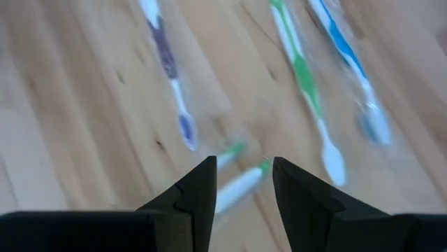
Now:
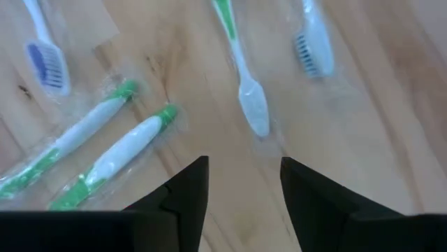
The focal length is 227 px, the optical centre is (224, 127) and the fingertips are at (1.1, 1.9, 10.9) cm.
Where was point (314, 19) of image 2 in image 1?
[375, 107]
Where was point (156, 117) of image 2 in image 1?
[258, 168]
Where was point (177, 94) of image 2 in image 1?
[272, 152]
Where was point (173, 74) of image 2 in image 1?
[270, 138]
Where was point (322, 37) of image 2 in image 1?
[381, 119]
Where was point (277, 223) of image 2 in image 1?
out of view
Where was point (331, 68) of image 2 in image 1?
[389, 140]
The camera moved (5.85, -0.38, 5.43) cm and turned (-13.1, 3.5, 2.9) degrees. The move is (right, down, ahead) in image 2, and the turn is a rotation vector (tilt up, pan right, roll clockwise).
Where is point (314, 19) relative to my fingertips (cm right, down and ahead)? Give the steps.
Same point in image 1: (375, 107)
Lens distortion: small
Corrected for the turn = (375, 107) rotated by (13.1, -3.5, -2.9) degrees = (360, 47)
Parallax in x = 360 - 314 = 46 px
Pixels from centre = 360 - 224 = 136 px
Depth = (focal length * move right - pixels from centre * move ahead) / parallax = (227 * 5.85 - 136 * 5.43) / 46 = (1327.95 - 738.48) / 46 = 589.47 / 46 = 12.8 cm
Right of the camera = (x - centre x) * depth / focal length = (314 - 224) * 12.8 / 227 = 5.1 cm
Down from the camera = (y - centre y) * depth / focal length = (19 - 127) * 12.8 / 227 = -6.1 cm
From the fingertips = (right, down, depth) - fingertips = (5.1, -6.1, 12.8) - (1.1, 1.9, 10.9) = (4.0, -8.0, 1.9) cm
Between the fingers? no
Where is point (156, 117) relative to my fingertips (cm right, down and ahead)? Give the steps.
Same point in image 1: (258, 168)
Lens distortion: small
Corrected for the turn = (258, 168) rotated by (13.1, -3.5, -2.9) degrees = (244, 114)
Parallax in x = 244 - 156 = 88 px
Pixels from centre = 244 - 224 = 20 px
Depth = (focal length * move right - pixels from centre * move ahead) / parallax = (227 * 5.85 - 20 * 5.43) / 88 = (1327.95 - 108.6) / 88 = 1219.35 / 88 = 13.9 cm
Right of the camera = (x - centre x) * depth / focal length = (156 - 224) * 13.9 / 227 = -4.2 cm
Down from the camera = (y - centre y) * depth / focal length = (117 - 127) * 13.9 / 227 = -0.6 cm
From the fingertips = (right, down, depth) - fingertips = (-4.2, -0.6, 13.9) - (1.1, 1.9, 10.9) = (-5.3, -2.5, 3.0) cm
Between the fingers? no
